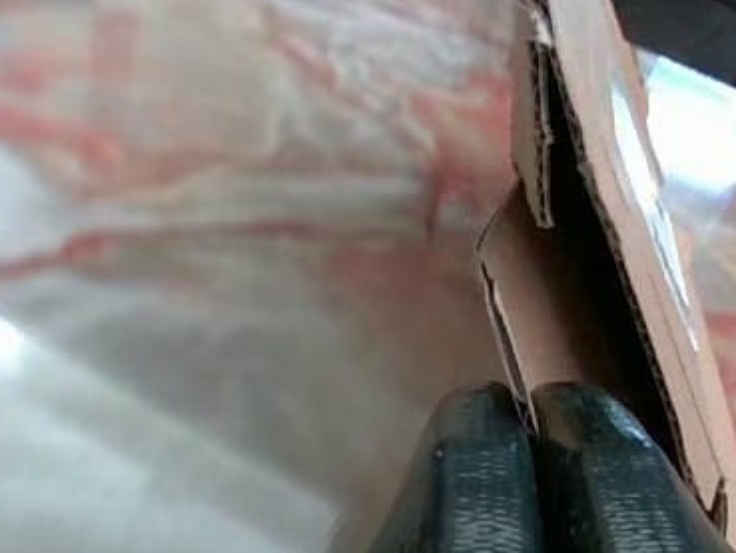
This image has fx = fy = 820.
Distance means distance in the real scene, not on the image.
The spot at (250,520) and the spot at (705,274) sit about 26 cm from each other.
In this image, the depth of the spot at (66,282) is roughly 22 cm.
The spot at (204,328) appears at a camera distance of 22 cm.
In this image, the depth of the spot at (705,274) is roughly 35 cm.
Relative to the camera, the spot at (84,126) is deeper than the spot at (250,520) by 13 cm.
